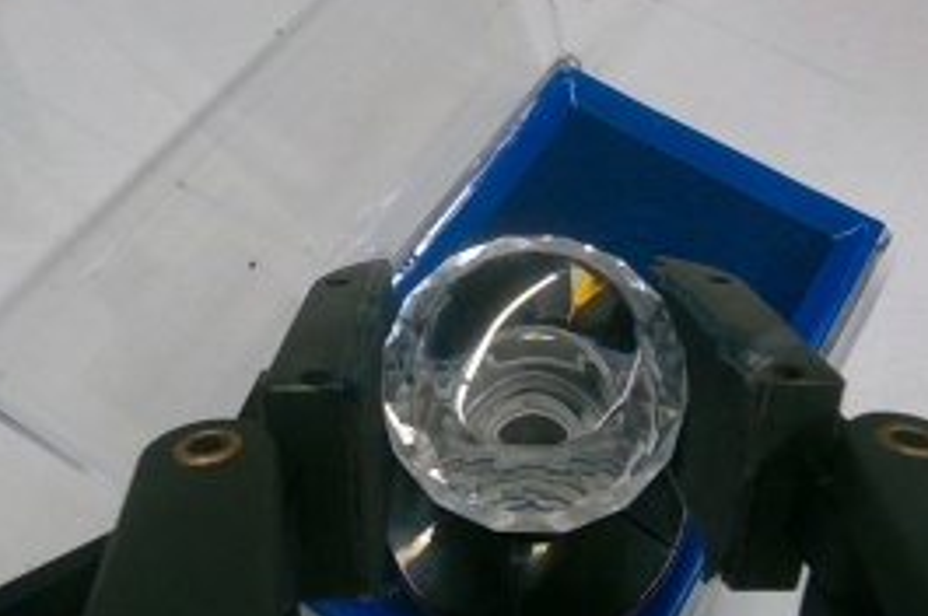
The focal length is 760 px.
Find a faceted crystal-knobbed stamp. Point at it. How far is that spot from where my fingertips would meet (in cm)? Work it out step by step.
Where the fingertips would meet: at (517, 342), depth ≈ 10.8 cm
Faceted crystal-knobbed stamp: at (537, 390), depth ≈ 9.1 cm
Forward = object depth − fingertip depth = 9.1 − 10.8 = -1.7 cm
Right of the fingertips ≈ 0.2 cm
Down from the fingertips ≈ 0.6 cm
Total distance = √(forward² + right² + down²) = √((-1.7)² + 0.2² + 0.6²) = 1.8 cm
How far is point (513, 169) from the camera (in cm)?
17.0
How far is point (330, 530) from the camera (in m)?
0.084
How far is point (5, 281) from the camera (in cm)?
17.5
